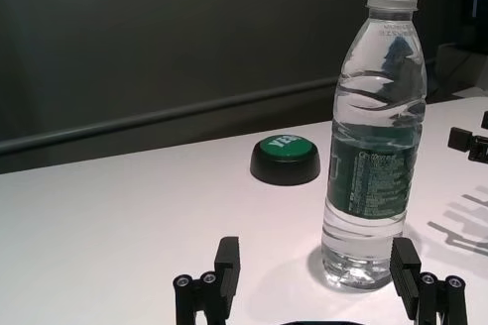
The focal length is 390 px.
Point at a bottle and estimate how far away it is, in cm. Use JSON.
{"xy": [381, 89], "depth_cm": 25.2}
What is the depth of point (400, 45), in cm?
24.7
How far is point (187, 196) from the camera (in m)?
0.438
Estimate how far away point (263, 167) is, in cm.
46.1
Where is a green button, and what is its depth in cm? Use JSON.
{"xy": [280, 146], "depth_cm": 46.9}
